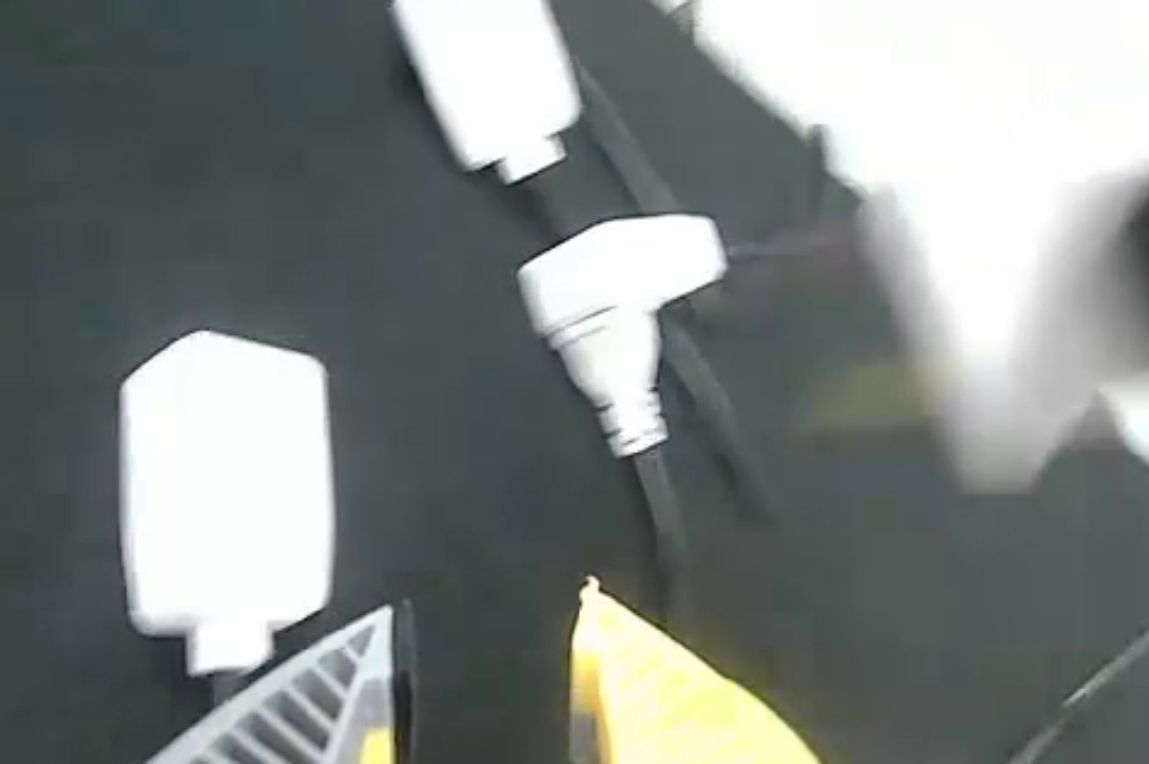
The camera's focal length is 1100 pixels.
Along whichever side is longest, how long is the white block? Reply in plain English.
Answer: Approximately 5.7 centimetres.
Quick check: width of the white block? Reply in plain English.
Answer: Probably around 3.6 centimetres.
Camera-to-white block range? Reply in plain English.
Answer: The depth is 18.5 centimetres.
